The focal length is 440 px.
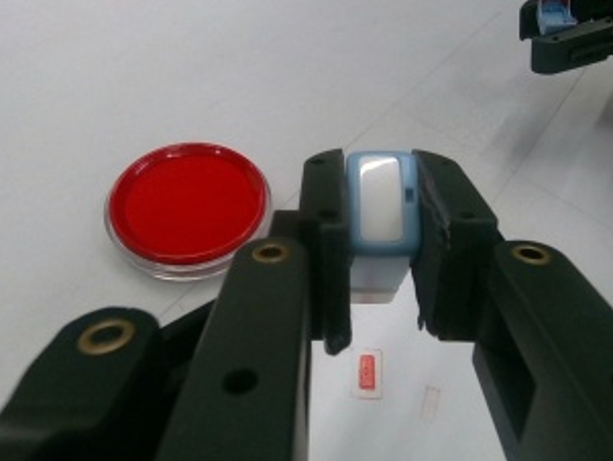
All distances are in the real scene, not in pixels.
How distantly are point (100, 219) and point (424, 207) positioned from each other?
0.189 m

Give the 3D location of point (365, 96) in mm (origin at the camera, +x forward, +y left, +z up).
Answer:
(304, -42, 92)

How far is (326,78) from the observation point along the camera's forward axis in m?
0.313

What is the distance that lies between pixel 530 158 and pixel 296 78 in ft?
0.552

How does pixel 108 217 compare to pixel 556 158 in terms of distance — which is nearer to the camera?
pixel 108 217

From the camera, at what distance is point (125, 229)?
21.2 cm

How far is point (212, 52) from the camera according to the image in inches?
12.62

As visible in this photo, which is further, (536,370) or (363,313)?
(363,313)

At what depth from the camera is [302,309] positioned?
6.6 cm

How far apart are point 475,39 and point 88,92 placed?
295mm

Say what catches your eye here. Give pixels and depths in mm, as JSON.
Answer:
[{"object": "small blue-and-white box", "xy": [383, 205], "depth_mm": 100}]

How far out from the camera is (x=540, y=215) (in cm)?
25.1

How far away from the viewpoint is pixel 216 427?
48 mm

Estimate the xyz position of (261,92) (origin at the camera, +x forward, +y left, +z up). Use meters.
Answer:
(0.299, 0.029, 0.092)

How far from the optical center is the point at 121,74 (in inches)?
11.80

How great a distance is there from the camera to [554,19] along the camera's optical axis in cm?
23.7

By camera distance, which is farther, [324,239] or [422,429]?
[422,429]

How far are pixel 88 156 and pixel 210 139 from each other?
6.7 centimetres
